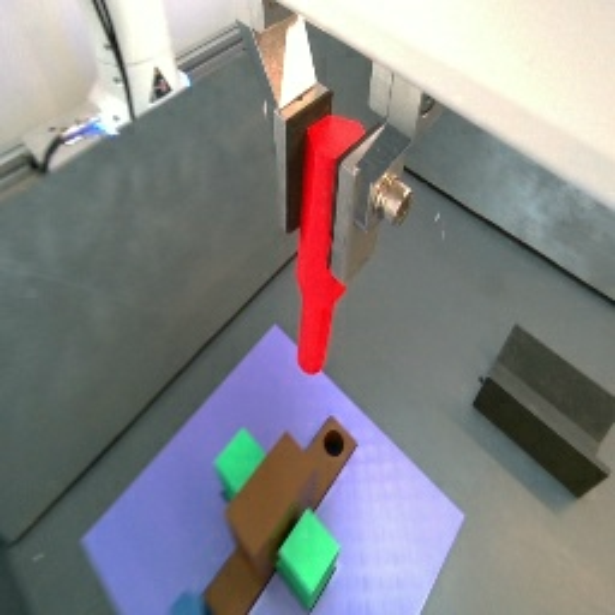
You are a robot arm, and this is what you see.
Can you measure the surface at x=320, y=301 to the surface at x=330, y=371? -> I get 11.6 in.
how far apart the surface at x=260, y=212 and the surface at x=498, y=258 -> 13.6 in or so.
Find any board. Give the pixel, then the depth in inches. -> x=169, y=505, 12.7 in
